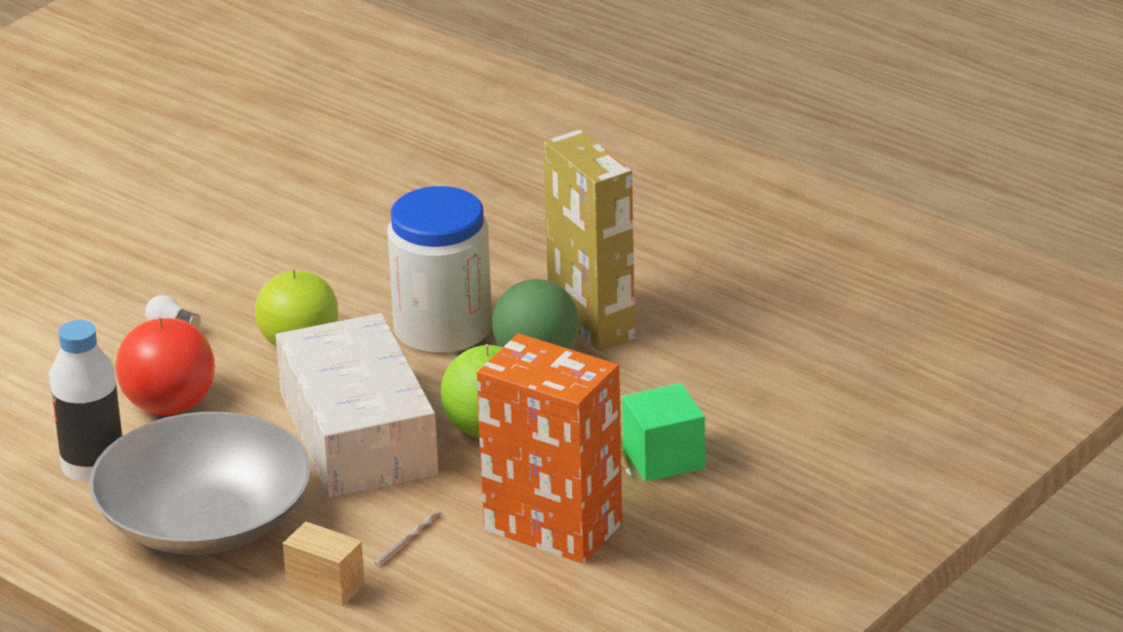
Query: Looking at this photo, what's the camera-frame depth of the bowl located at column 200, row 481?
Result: ~2.79 meters.
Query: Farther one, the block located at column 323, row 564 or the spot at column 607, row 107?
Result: The spot at column 607, row 107.
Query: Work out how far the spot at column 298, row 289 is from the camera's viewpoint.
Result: ~2.92 meters.
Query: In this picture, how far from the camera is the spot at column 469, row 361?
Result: ~2.81 meters.
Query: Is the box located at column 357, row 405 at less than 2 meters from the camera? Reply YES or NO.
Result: NO.
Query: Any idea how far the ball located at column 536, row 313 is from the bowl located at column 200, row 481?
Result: ~0.32 meters.
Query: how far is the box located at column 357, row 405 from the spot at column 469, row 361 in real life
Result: ~0.10 meters.
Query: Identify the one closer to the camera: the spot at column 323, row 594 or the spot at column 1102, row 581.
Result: The spot at column 323, row 594.
